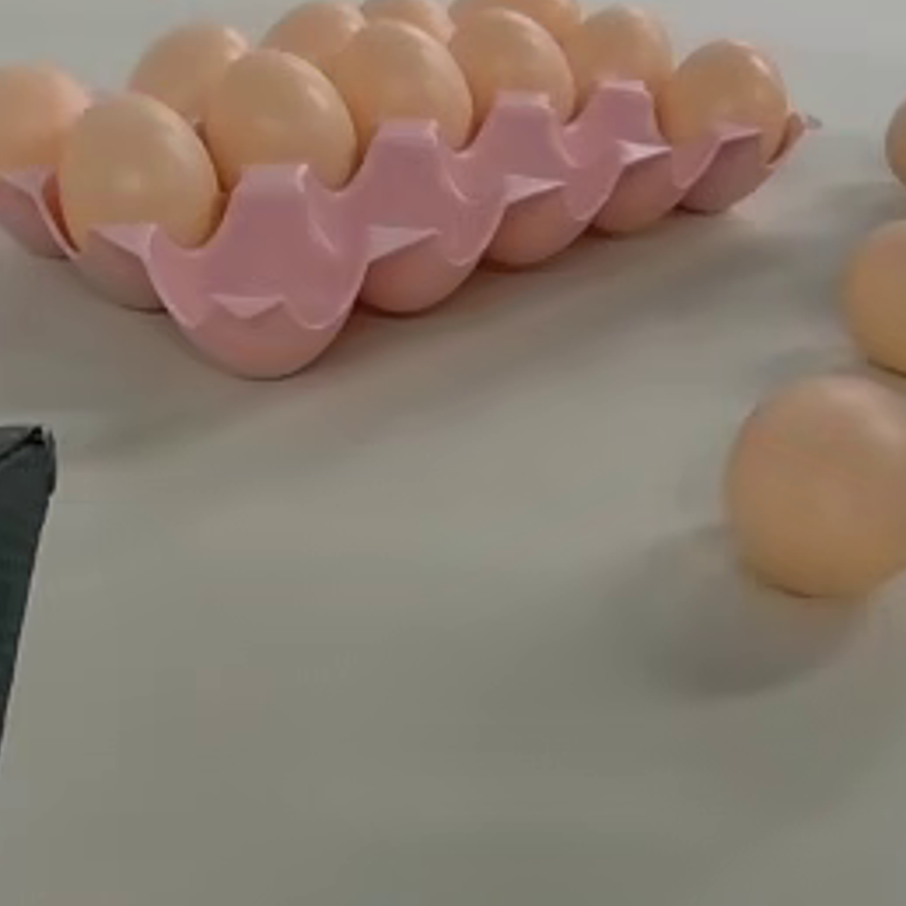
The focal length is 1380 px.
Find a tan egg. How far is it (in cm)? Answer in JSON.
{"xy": [834, 466], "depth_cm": 23.1}
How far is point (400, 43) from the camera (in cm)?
35.2
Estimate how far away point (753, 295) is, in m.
0.36
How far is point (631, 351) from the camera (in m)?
0.33
